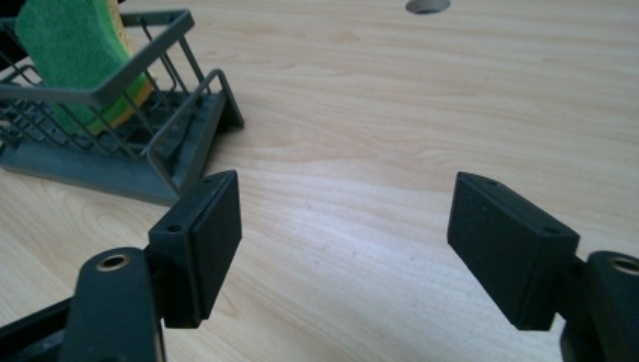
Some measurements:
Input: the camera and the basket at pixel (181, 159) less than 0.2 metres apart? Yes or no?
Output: No.
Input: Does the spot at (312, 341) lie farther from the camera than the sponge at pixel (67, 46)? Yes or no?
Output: No.
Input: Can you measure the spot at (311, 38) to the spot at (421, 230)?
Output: ~0.273 metres.
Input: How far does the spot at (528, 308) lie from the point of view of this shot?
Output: ~0.070 metres.
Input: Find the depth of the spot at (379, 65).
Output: ~0.316 metres.
